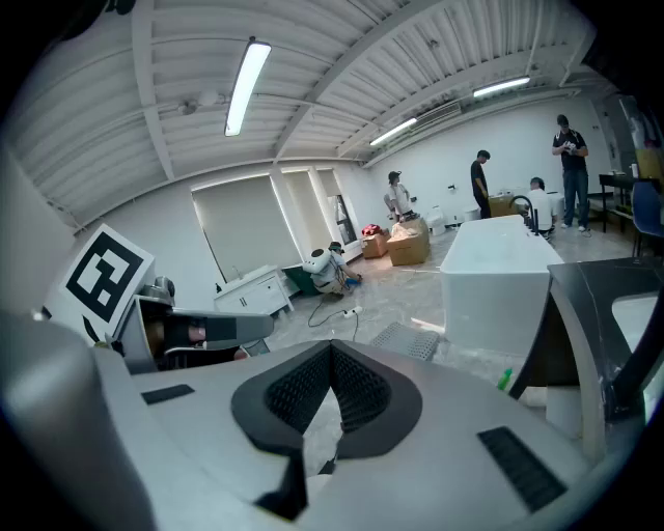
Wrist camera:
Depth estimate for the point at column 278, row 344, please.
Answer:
Approx. 169.0 centimeters
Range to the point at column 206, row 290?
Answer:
Approx. 221.3 centimeters
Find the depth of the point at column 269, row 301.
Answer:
Approx. 227.1 centimeters
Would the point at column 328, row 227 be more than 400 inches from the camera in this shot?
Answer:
No
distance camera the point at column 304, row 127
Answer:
Approx. 229.6 centimeters
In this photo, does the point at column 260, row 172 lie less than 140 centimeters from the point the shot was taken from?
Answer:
No
